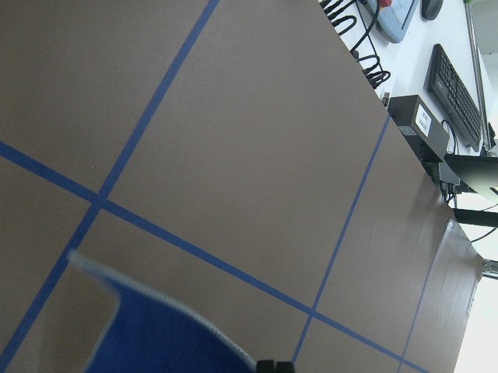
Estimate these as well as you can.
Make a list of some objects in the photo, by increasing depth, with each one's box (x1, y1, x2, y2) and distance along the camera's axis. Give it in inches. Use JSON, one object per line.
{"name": "black coiled cable", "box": [320, 0, 391, 89], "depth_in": 29.1}
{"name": "black keyboard", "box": [429, 44, 481, 152], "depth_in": 41.2}

